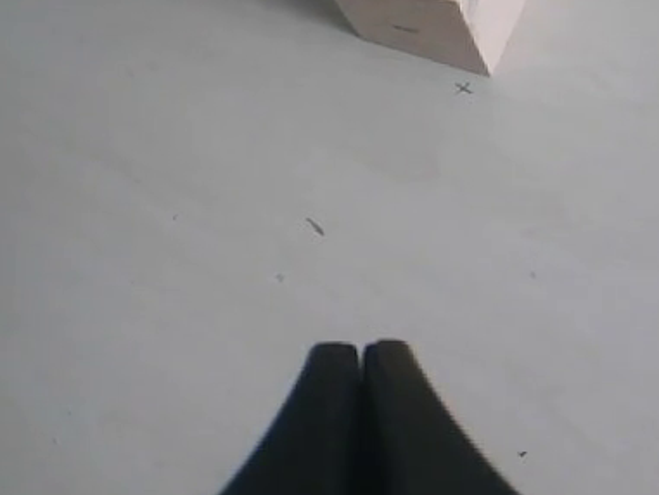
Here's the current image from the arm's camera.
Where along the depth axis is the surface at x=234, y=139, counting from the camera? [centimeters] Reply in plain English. The camera is 48.5 centimeters from the surface at x=234, y=139.
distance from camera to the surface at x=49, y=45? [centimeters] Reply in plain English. 55.6 centimeters.
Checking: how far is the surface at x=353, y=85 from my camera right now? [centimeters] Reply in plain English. 46.4 centimeters or so.
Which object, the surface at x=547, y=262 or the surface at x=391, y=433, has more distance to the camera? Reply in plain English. The surface at x=547, y=262, by depth.
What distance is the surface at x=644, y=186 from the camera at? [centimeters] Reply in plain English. 39.3 centimeters.
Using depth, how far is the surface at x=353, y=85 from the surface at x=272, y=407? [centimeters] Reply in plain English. Somewhere around 17.6 centimeters.
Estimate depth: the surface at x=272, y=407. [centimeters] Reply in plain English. About 43.7 centimeters from the camera.
